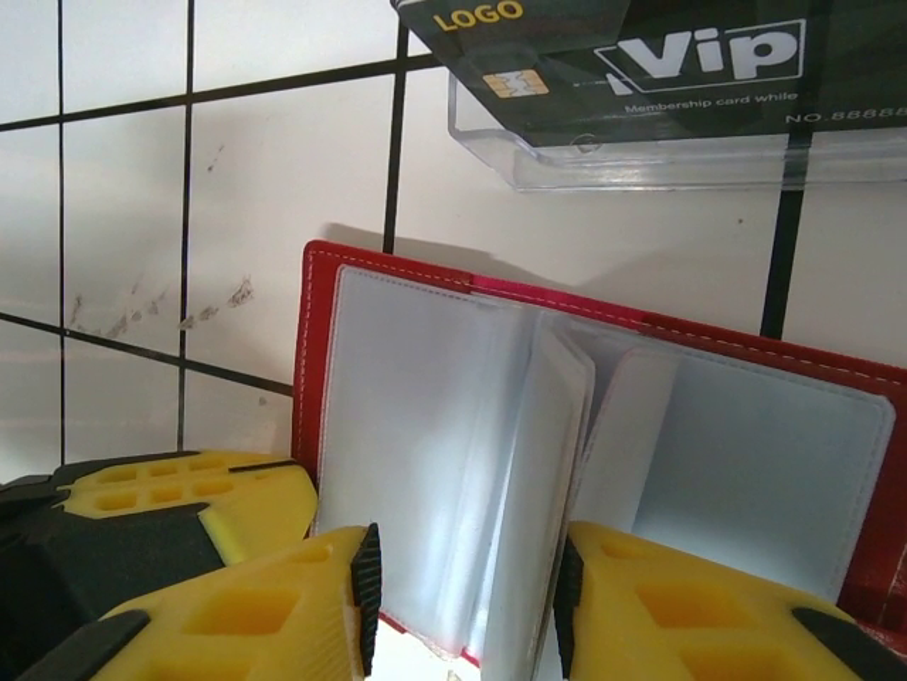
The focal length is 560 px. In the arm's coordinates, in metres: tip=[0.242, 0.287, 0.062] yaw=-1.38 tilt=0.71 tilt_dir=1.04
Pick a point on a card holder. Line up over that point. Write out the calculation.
Card holder: at (427, 399)
Spot straight below the gripper: (577, 482)
Offset right in the picture ~ -0.037 m
Offset up in the picture ~ 0.019 m
Picture right, in the arm's axes = (cos(yaw), sin(yaw)) = (cos(-1.38), sin(-1.38)) = (0.190, -0.982)
Picture up, in the arm's axes = (-sin(yaw), cos(yaw)) = (0.982, 0.190)
Move = offset right * picture right + offset up * picture up = -0.037 * (0.190, -0.982) + 0.019 * (0.982, 0.190) = (0.012, 0.040) m
Goal = tip + move = (0.242, 0.287) + (0.012, 0.040) = (0.254, 0.327) m
Distance to move = sqrt(0.012**2 + 0.040**2) = 0.042 m
Lined up before moving (within 0.02 m)? 0.042 >= 0.02, so no
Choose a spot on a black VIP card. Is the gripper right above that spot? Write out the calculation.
Black VIP card: at (610, 58)
Spot straight below the gripper: (577, 482)
Offset right in the picture ~ 0.021 m
Offset up in the picture ~ 0.082 m
Picture right, in the arm's axes = (cos(yaw), sin(yaw)) = (cos(-1.38), sin(-1.38)) = (0.190, -0.982)
Picture up, in the arm's axes = (-sin(yaw), cos(yaw)) = (0.982, 0.190)
Move = offset right * picture right + offset up * picture up = 0.021 * (0.190, -0.982) + 0.082 * (0.982, 0.190) = (0.085, -0.005) m
Goal = tip + move = (0.242, 0.287) + (0.085, -0.005) = (0.327, 0.282) m
Distance to move = sqrt(0.085**2 + (-0.005)**2) = 0.085 m
Lined up (within 0.02 m)? 0.085 >= 0.02, so no
